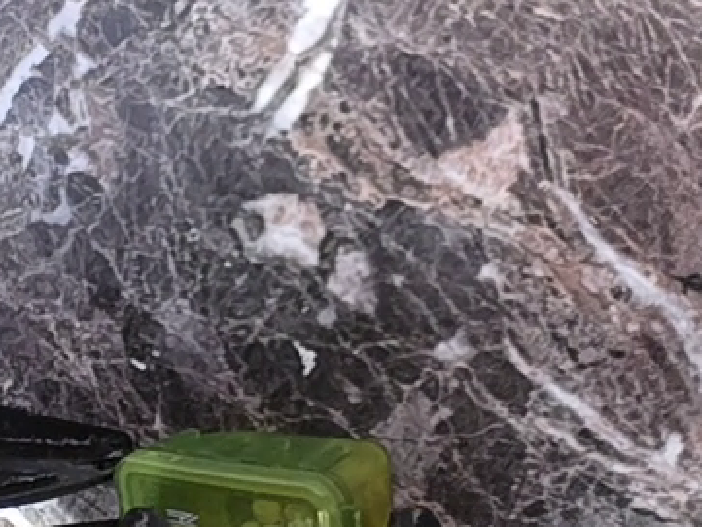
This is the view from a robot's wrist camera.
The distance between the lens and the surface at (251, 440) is 4.2in.
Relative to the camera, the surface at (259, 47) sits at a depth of 4.4in.
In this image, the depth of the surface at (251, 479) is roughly 3.5in.
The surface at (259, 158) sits 4.5in from the camera.
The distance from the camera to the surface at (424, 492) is 4.3in.
